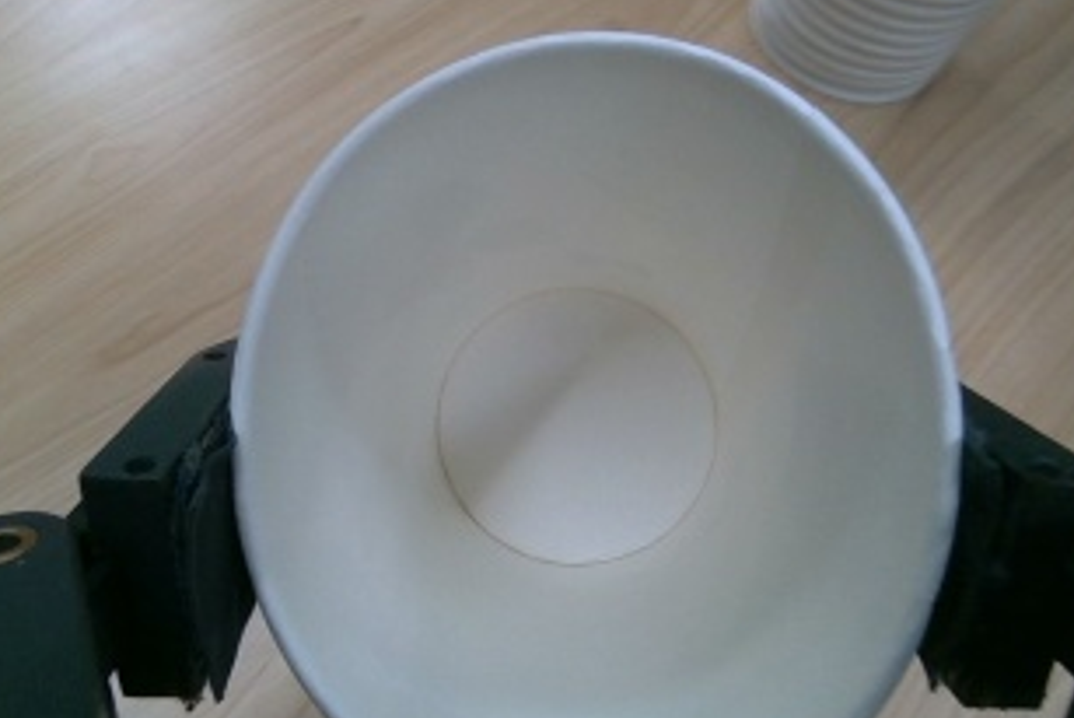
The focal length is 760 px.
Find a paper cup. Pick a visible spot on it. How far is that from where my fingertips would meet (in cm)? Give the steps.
Where the fingertips would meet: at (536, 385), depth ≈ 11.2 cm
Paper cup: at (585, 425), depth ≈ 12.7 cm
Ahead = object depth - fingertip depth = 12.7 - 11.2 = 1.5 cm
Right of the fingertips ≈ 1.0 cm
Down from the fingertips ≈ 0.7 cm
Total distance = √(ahead² + right² + down²) = √(1.5² + 1.0² + 0.7²) = 1.9 cm
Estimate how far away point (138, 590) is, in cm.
7.0
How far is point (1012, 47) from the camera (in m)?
0.298
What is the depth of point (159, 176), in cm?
23.4
